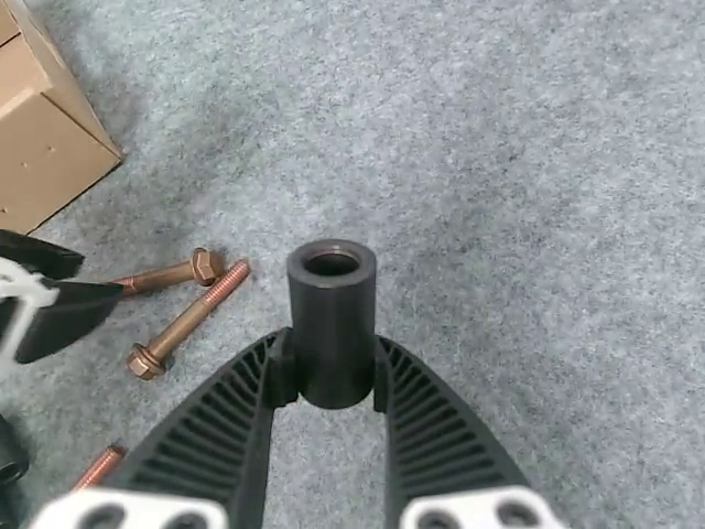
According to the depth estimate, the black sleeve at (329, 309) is 4.3 in from the camera.
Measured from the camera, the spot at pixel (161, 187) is 11.6 in away.
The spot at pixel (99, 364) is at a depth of 10.2 in.
